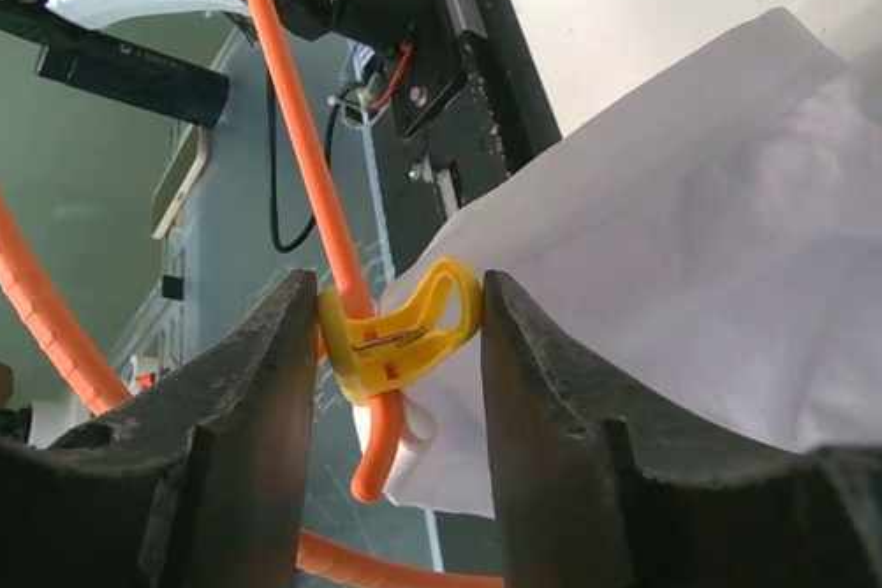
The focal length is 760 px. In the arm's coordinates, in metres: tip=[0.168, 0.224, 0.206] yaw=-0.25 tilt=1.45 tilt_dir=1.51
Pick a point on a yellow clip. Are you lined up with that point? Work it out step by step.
Yellow clip: at (384, 347)
Where the gripper would land, going straight down: (814, 372)
Error right in the picture ≈ 0.005 m (measured in the arm's xy plane; from this camera angle, the point appears left of the landing spot)
Error up in the picture ≈ -0.015 m (measured in the arm's xy plane; from this camera angle, the point appears above the landing spot)
Picture right, in the arm's axes = (cos(yaw), sin(yaw)) = (cos(-0.25), sin(-0.25)) = (0.969, -0.247)
Picture up, in the arm's axes = (-sin(yaw), cos(yaw)) = (0.247, 0.969)
Move = error right × picture right + error up × picture up = 0.005 × (0.969, -0.247) + (-0.015) × (0.247, 0.969) = (0.001, -0.016) m
New position = tip + move = (0.168, 0.224) + (0.001, -0.016) = (0.169, 0.208) m
Length of the move = √(0.001² + (-0.016)²) = 0.016 m
Lined up (within 0.02 m)? 0.016 < 0.02, so yes
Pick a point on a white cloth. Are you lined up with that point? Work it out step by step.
White cloth: at (794, 298)
Where the gripper would land, going straight down: (814, 372)
Error right in the picture ≈ 0.005 m (measured in the arm's xy plane; from this camera angle, the point appears left of the landing spot)
Error up in the picture ≈ 0.019 m
Picture right, in the arm's axes = (cos(yaw), sin(yaw)) = (cos(-0.25), sin(-0.25)) = (0.969, -0.247)
Picture up, in the arm's axes = (-sin(yaw), cos(yaw)) = (0.247, 0.969)
Move = error right × picture right + error up × picture up = 0.005 × (0.969, -0.247) + 0.019 × (0.247, 0.969) = (0.010, 0.017) m
New position = tip + move = (0.168, 0.224) + (0.010, 0.017) = (0.178, 0.241) m
Length of the move = √(0.010² + 0.017²) = 0.01972 m
Lined up (within 0.02 m)? 0.01972 < 0.02, so yes
